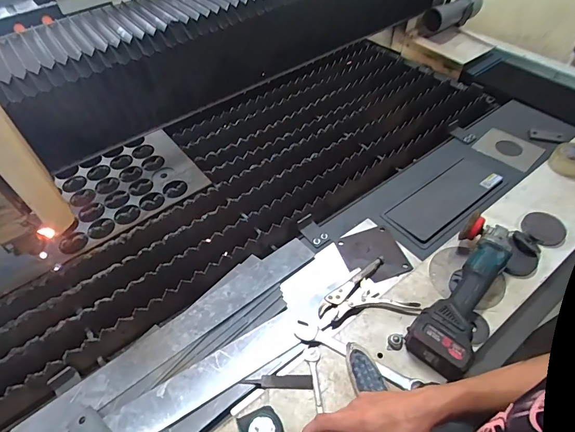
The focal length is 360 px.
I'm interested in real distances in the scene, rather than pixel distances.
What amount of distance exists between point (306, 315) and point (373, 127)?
2.352 feet

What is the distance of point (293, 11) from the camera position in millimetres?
1190

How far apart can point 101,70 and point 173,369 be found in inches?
30.72

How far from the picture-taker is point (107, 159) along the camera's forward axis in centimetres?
122.6

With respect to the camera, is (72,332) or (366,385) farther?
(72,332)

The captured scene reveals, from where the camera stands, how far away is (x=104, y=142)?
109.1 cm

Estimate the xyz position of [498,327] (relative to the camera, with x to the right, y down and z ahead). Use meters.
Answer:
(0.440, 0.232, 0.759)

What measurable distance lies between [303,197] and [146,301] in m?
0.518

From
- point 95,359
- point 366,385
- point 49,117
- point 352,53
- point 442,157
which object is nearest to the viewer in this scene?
point 366,385

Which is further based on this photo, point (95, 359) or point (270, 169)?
point (270, 169)

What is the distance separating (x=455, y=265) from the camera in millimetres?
857

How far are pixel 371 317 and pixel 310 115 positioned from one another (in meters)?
0.801

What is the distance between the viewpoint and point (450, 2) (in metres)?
1.351

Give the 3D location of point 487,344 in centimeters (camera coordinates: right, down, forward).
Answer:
(41.1, 26.4, 74.8)

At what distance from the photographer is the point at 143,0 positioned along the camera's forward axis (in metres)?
1.172

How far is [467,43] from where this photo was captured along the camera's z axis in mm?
1379

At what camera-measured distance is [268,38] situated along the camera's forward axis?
1246mm

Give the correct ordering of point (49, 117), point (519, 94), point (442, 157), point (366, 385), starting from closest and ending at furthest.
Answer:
point (366, 385) < point (49, 117) < point (442, 157) < point (519, 94)

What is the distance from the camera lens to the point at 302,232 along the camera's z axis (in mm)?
1001

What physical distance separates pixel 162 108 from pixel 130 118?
0.101 m

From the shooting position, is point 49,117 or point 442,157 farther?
point 442,157

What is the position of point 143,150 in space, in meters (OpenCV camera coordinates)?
(-0.495, -0.224, 1.251)

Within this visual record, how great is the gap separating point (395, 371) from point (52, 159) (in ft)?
3.344
